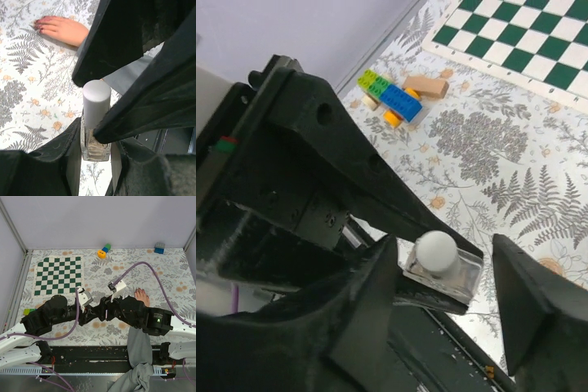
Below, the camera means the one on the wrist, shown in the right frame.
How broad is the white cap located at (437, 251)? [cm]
It measures about 1.5 cm.

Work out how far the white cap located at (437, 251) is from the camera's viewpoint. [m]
Looks like 0.130 m.

